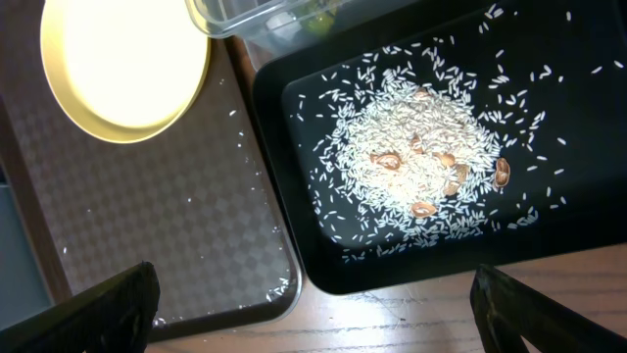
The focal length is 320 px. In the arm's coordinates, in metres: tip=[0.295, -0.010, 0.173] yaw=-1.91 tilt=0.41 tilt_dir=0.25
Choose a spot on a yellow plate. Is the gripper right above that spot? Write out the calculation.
Yellow plate: at (124, 47)
Where the gripper would land: (362, 198)
Offset right in the image ≈ -0.231 m
Offset up in the image ≈ 0.141 m
Image right, in the arm's axes = (cos(yaw), sin(yaw)) = (cos(-1.91), sin(-1.91)) = (-0.333, -0.943)
Image up, in the arm's axes = (-sin(yaw), cos(yaw)) = (0.943, -0.333)
Move = offset right × image right + offset up × image up = -0.231 × (-0.333, -0.943) + 0.141 × (0.943, -0.333) = (0.210, 0.171) m
Goal = tip + move = (0.295, -0.010) + (0.210, 0.171) = (0.505, 0.161) m
Length of the move = √(0.210² + 0.171²) = 0.271 m
Lined up (within 0.02 m)? 0.271 ≥ 0.02, so no
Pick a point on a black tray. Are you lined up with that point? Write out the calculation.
Black tray: at (580, 44)
Where the gripper would land: (362, 198)
Offset right in the image ≈ 0.149 m
Offset up in the image ≈ 0.115 m
Image right, in the arm's axes = (cos(yaw), sin(yaw)) = (cos(-1.91), sin(-1.91)) = (-0.333, -0.943)
Image up, in the arm's axes = (-sin(yaw), cos(yaw)) = (0.943, -0.333)
Move = offset right × image right + offset up × image up = 0.149 × (-0.333, -0.943) + 0.115 × (0.943, -0.333) = (0.059, -0.179) m
Goal = tip + move = (0.295, -0.010) + (0.059, -0.179) = (0.354, -0.189) m
Length of the move = √(0.059² + (-0.179)²) = 0.188 m
Lined up (within 0.02 m)? 0.188 ≥ 0.02, so no
